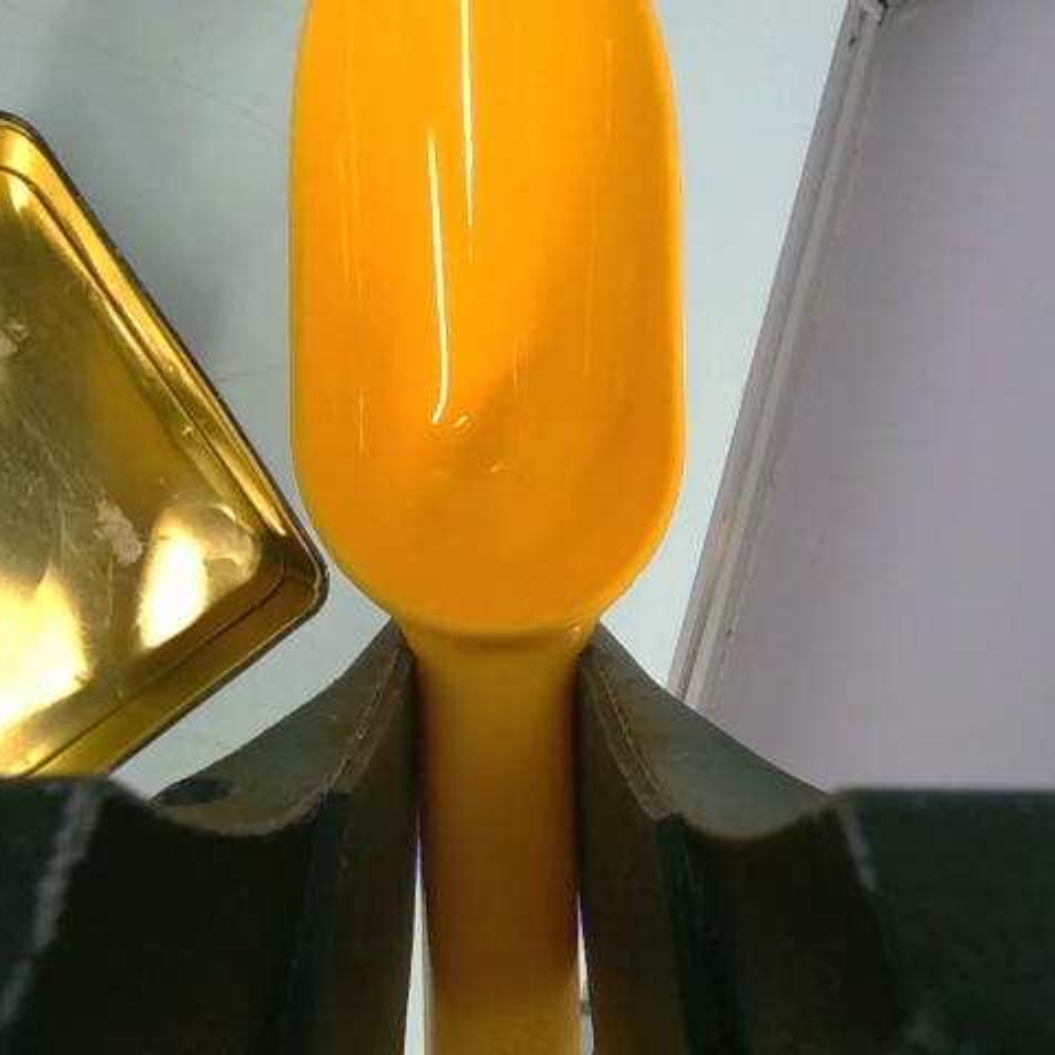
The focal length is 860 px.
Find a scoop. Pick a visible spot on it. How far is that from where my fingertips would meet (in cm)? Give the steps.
Where the fingertips would meet: pixel (497, 631), depth: about 14.9 cm
Scoop: pixel (486, 374), depth: about 11.9 cm
Ahead = object depth - fingertip depth = 11.9 - 14.9 = -3.0 cm
Right of the fingertips: about -0.1 cm
Down from the fingertips: about -3.9 cm
Distance = sqrt(ahead^2 + right^2 + down^2) = sqrt((-3.0)^2 + (-0.1)^2 + (-3.9)^2) = 4.9 cm
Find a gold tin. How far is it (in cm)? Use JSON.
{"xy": [146, 559], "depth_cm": 30.1}
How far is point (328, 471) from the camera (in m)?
0.116
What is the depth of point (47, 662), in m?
0.287
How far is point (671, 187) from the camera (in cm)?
11.9
